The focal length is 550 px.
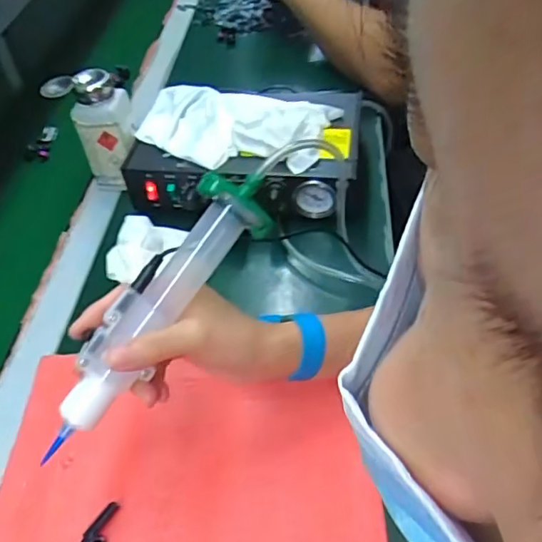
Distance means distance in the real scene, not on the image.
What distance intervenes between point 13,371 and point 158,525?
0.20 m

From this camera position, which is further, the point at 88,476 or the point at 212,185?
the point at 88,476

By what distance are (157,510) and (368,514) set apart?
142mm

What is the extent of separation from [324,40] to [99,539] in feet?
2.67

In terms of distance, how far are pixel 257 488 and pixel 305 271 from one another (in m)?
0.21

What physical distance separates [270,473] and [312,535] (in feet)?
0.17

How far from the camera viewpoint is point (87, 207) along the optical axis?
0.62m

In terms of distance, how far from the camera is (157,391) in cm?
34.0

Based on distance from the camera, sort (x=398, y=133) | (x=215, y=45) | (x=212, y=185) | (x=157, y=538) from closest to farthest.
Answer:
(x=212, y=185), (x=157, y=538), (x=398, y=133), (x=215, y=45)

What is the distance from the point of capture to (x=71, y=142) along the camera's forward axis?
707 millimetres

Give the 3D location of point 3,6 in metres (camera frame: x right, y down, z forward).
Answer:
(-0.667, -0.662, 1.373)

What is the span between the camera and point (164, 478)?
0.39 m

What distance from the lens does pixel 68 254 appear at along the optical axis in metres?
0.55

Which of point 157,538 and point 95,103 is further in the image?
point 95,103

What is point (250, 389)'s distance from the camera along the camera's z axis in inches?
16.91

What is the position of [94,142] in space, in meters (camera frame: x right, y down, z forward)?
(-0.187, -0.135, 0.582)

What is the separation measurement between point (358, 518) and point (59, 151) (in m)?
0.56

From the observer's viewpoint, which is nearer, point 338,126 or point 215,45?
point 338,126

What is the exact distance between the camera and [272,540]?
0.35m

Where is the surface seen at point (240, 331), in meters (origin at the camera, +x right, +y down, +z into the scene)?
(-0.019, 0.037, 0.337)

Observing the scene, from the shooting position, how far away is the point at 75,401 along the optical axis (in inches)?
12.61

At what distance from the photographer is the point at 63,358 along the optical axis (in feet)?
1.50

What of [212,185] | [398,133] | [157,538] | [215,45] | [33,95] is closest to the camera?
[212,185]
